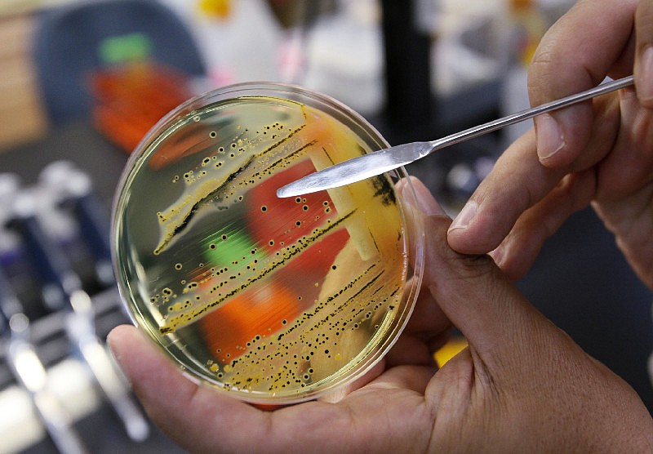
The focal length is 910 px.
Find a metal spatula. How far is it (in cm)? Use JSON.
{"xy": [424, 149], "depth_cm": 25.2}
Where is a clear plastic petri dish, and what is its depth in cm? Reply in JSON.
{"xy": [263, 245], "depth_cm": 26.9}
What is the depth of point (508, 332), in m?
0.246
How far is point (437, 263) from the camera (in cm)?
25.9
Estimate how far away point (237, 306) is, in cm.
26.9
